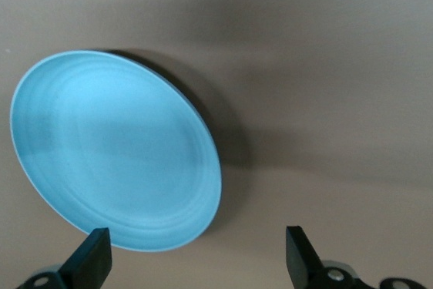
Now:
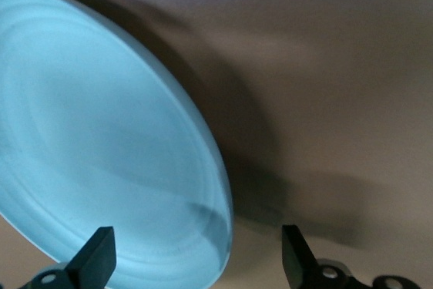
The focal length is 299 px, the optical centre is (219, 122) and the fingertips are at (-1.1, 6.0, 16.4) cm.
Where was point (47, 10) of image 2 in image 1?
[95, 63]
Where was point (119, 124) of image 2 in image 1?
[140, 126]
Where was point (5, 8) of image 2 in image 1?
[67, 68]
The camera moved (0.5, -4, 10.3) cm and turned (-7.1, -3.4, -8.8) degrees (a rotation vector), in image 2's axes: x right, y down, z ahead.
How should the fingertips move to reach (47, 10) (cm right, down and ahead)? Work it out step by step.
Same point in image 1: (95, 63)
Lens distortion: small
Corrected for the turn = (95, 63) rotated by (7.1, 3.4, 8.8) degrees = (125, 8)
Parallax in x = 125 − 47 = 78 px
Pixels from centre = 125 − 219 = -94 px
Depth = (focal length × move right − pixels from centre × move ahead) ÷ parallax = (299 × 0.5 − (-94) × 10.3) ÷ 78 = (149.5 − (-968.2)) ÷ 78 = 1117.7 ÷ 78 = 14.3 cm
Right of the camera ≈ -8.3 cm
Down from the camera ≈ -5.5 cm
Offset = (right, down, depth) − fingertips = (-8.3, -5.5, 14.3) − (-1.1, 6.0, 16.4) = (-7.2, -11.5, -2.1) cm
Would the fingertips close on that exact spot? no
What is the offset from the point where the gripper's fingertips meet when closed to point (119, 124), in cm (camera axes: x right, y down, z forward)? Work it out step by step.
Same point in image 1: (140, 126)
Lens distortion: small
Corrected for the turn = (140, 126) rotated by (7.1, 3.4, 8.8) degrees = (161, 78)
Parallax in y = 78 − 124 = -46 px
Pixels from centre = 78 − 122 = -44 px
Depth = (focal length × move down − pixels from centre × move ahead) ÷ parallax = (299 × (-4) − (-44) × 10.3) ÷ (-46) = (-1196 − (-453.2)) ÷ (-46) = -742.8 ÷ (-46) = 16.1 cm
Right of the camera = (x − centre x) × depth ÷ focal length = (119 − 219) × 16.1 ÷ 299 = -5.4 cm
Down from the camera = (y − centre y) × depth ÷ focal length = (124 − 122) × 16.1 ÷ 299 = 0.1 cm
Offset = (right, down, depth) − fingertips = (-5.4, 0.1, 16.1) − (-1.1, 6.0, 16.4) = (-4.3, -5.9, -0.3) cm
Would the fingertips close on that exact spot? no
